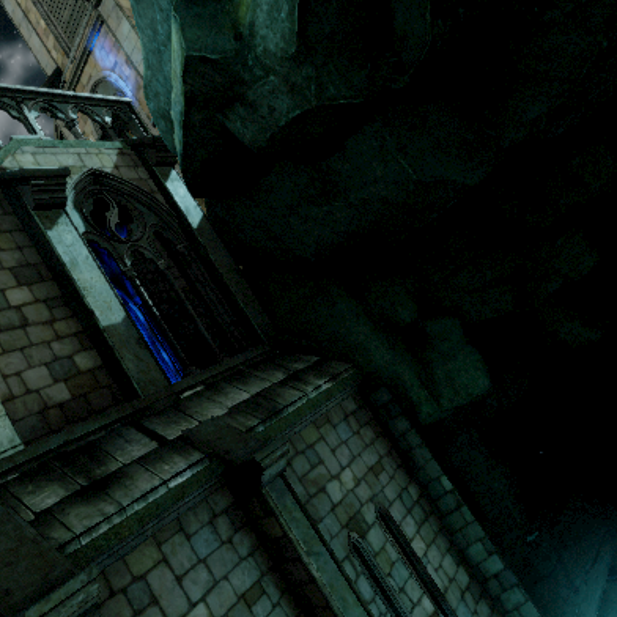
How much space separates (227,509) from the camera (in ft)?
21.2

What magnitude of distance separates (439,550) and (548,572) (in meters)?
5.61

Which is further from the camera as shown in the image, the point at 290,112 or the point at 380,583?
the point at 380,583

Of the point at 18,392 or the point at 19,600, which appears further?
the point at 18,392

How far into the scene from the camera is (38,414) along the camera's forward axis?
20.9 ft

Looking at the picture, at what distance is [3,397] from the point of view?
6183mm

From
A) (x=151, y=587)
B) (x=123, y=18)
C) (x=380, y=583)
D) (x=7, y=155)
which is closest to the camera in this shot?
(x=151, y=587)

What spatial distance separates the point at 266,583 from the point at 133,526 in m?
2.10

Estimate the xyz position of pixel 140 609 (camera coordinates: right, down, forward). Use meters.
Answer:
(-1.82, 3.31, 4.98)

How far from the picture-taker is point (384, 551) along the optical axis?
26.5 ft

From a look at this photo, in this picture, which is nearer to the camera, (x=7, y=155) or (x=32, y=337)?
(x=32, y=337)

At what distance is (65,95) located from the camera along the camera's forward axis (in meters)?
10.2

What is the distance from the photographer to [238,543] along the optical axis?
6.28 meters

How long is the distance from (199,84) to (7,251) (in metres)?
3.95

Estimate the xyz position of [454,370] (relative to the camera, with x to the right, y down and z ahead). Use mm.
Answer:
(2701, 1244, 10008)

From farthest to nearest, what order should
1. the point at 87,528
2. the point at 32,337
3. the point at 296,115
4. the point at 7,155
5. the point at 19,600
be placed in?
the point at 7,155
the point at 32,337
the point at 296,115
the point at 87,528
the point at 19,600

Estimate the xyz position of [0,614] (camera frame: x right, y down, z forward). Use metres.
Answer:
(-2.91, 2.91, 4.13)

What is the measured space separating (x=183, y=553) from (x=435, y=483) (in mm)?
5551

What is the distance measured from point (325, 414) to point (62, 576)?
5388mm

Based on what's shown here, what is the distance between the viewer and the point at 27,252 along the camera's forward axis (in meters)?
7.71

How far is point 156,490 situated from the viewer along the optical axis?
18.6 ft

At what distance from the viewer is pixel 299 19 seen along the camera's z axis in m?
5.45

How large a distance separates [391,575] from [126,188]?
339 inches
